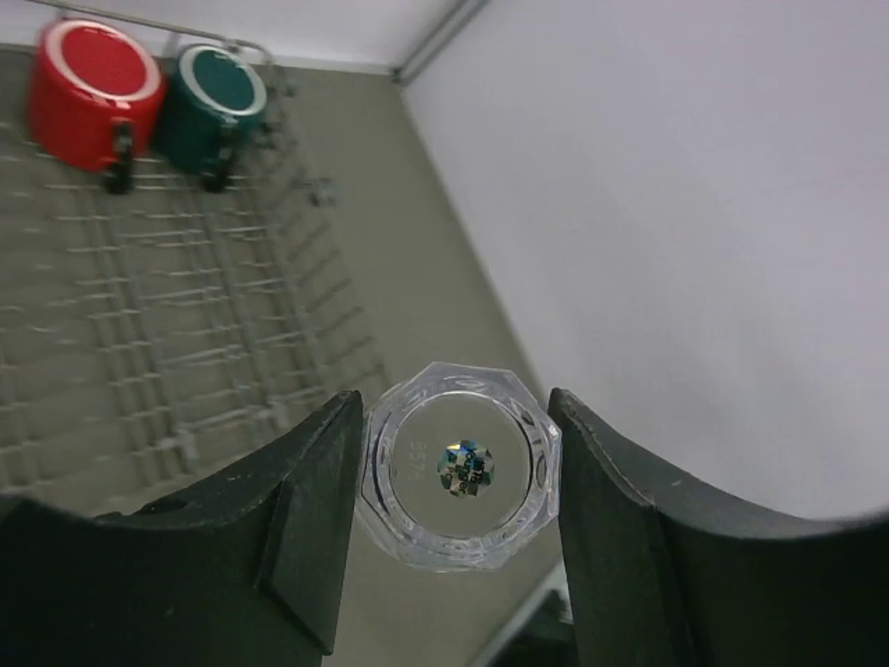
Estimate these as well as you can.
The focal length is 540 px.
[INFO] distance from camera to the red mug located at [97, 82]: 405 mm.
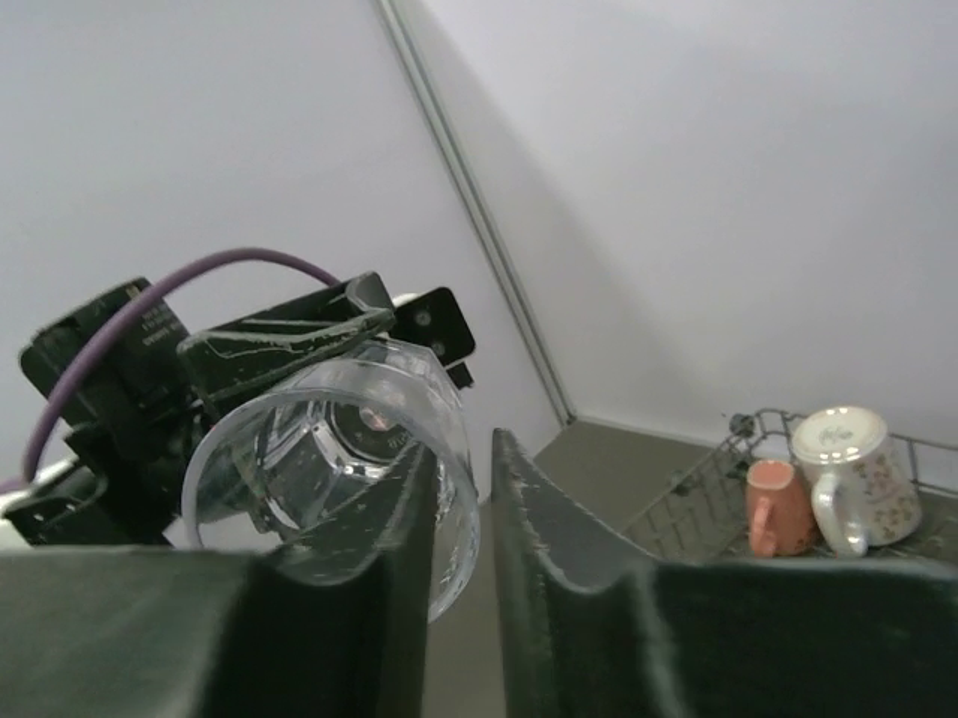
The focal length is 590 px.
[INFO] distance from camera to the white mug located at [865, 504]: 566 mm.
